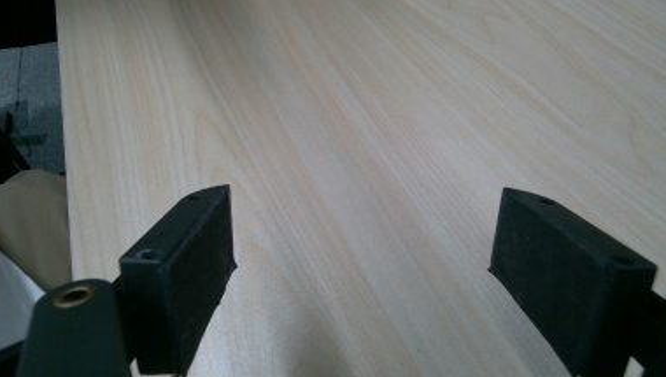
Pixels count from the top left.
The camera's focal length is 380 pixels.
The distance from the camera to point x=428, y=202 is 0.160 m.
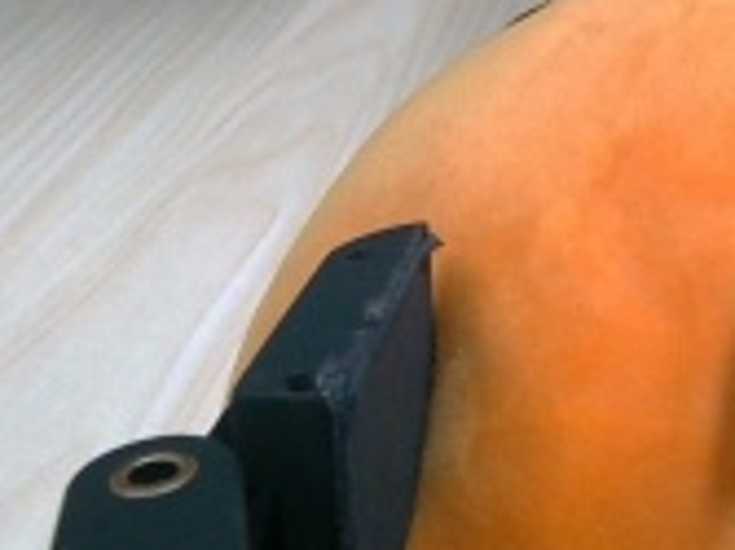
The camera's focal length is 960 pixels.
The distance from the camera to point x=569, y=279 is 0.087 m.
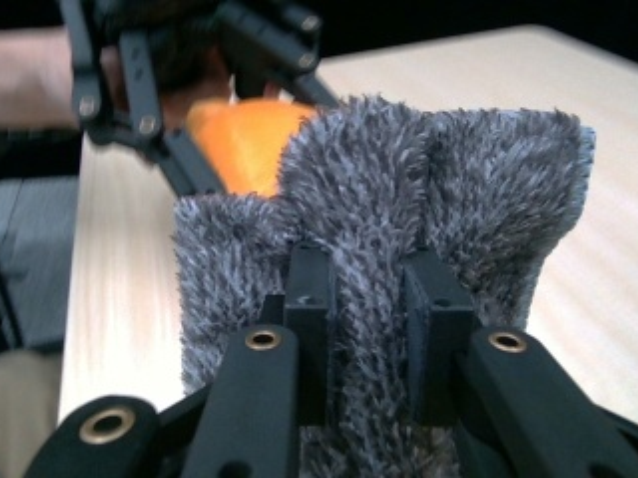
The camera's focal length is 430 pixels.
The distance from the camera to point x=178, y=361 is 0.231 m.
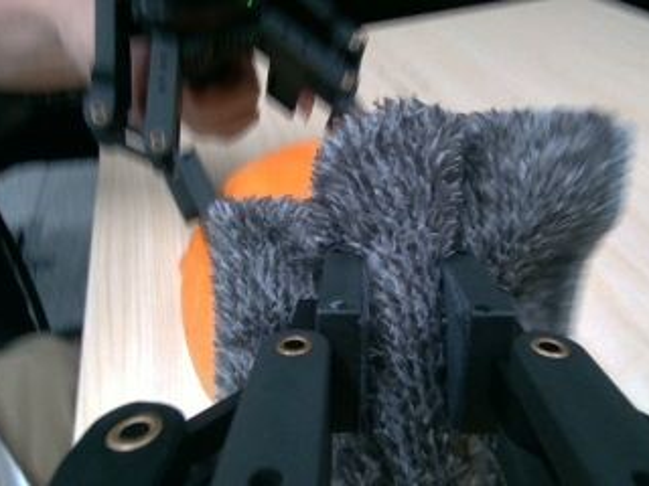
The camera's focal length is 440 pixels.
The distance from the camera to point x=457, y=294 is 0.076 m.
